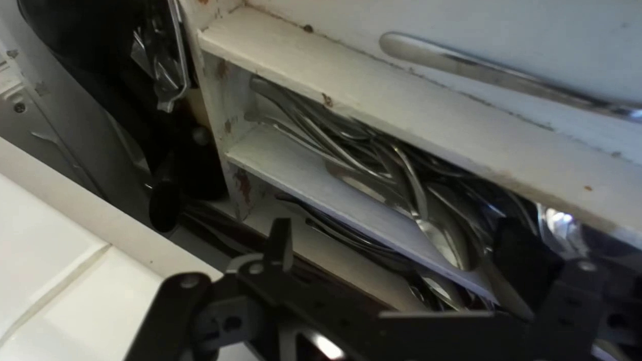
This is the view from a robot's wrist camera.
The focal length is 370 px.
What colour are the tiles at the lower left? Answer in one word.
White
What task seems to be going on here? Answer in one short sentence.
The gripper seems to be reaching into a drawer to pick up or sort utensils.
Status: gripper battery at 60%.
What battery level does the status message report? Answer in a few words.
60% battery
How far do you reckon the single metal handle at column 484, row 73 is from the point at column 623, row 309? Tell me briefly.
It's about 3.8 in.
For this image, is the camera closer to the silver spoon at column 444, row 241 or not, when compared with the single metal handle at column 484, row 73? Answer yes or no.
No
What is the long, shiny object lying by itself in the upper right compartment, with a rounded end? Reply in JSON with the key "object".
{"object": "metal utensil"}
